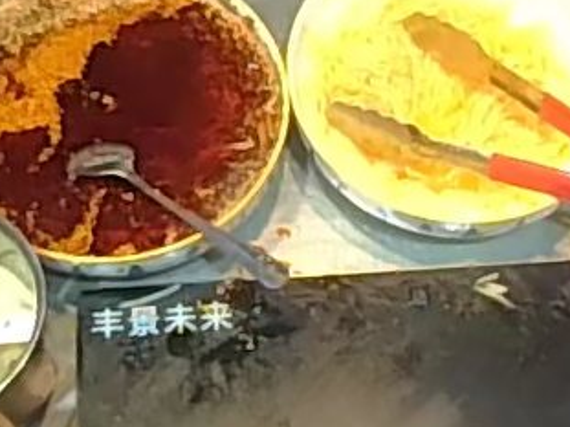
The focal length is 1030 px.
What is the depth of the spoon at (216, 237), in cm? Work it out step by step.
Edges: (76, 152), (288, 272)
Real size across the line of sight ≈ 15.1 cm
Size in pixels = √((288 − 76)² + (272 − 152)²) = 244 px
Depth = focal length × real size / size in pixels = 1030 × 15.1 / 244 = 63.7 cm
